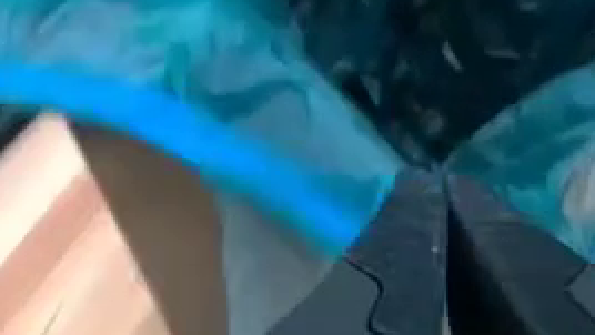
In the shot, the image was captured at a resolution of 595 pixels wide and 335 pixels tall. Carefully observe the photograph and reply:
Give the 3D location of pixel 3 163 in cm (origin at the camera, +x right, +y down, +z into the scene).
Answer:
(-18.4, -0.5, 48.0)

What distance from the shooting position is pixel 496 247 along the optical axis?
0.079 m

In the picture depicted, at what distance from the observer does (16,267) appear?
0.432 metres

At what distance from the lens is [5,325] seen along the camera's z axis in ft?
1.347

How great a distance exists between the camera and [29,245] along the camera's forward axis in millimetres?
442

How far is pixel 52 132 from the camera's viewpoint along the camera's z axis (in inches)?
19.55

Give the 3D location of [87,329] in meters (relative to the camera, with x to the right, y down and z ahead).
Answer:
(-0.110, 0.084, 0.409)

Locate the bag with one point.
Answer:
(336,12)

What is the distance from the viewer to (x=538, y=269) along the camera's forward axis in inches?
2.86

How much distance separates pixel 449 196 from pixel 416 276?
2.5 cm

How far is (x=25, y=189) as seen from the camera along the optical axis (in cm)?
46.8

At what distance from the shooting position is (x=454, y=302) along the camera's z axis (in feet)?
0.299
